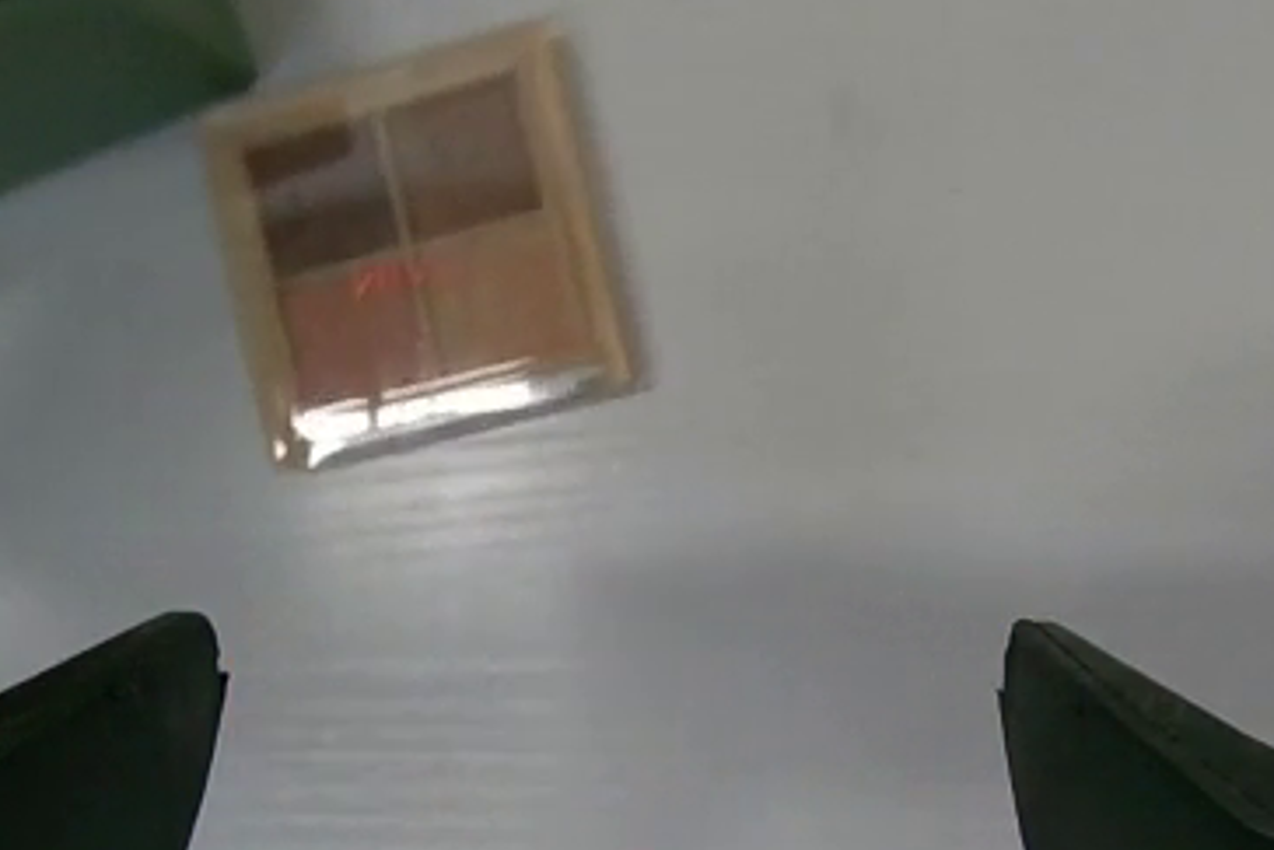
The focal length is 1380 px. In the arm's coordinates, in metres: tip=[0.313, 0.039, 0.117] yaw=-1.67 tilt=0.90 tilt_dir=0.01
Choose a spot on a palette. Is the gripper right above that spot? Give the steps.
Palette: pixel (404, 204)
Going straight down, the gripper lands at: (706, 591)
Offset right in the picture ≈ -0.054 m
Offset up in the picture ≈ 0.069 m
Picture right, in the arm's axes = (cos(yaw), sin(yaw)) = (cos(-1.67), sin(-1.67)) = (-0.099, -0.995)
Picture up, in the arm's axes = (-sin(yaw), cos(yaw)) = (0.995, -0.099)
Move = offset right · picture right + offset up · picture up = -0.054 · (-0.099, -0.995) + 0.069 · (0.995, -0.099) = (0.074, 0.047) m
Target = tip + move = (0.313, 0.039) + (0.074, 0.047) = (0.387, 0.086) m
Length of the move = √(0.074² + 0.047²) = 0.088 m
Lined up (within 0.02 m)? 0.088 ≥ 0.02, so no
